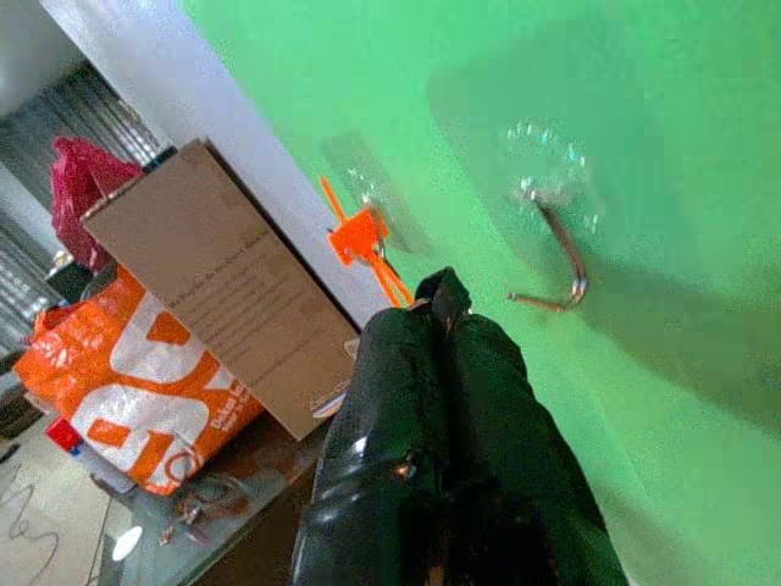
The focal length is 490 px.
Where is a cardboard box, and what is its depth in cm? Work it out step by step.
Position in the image: (183, 226)
Endpoints: (191, 331), (281, 240)
Apparent size = √((281 - 191)² + (331 - 240)²) = 128 px
Actual size ≈ 15.9 cm
Depth = focal length · actual size / apparent size = 490 · 15.9 / 128 = 60.9 cm
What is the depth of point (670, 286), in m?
0.086
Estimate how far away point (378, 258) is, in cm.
19.8
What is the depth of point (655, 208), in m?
0.078
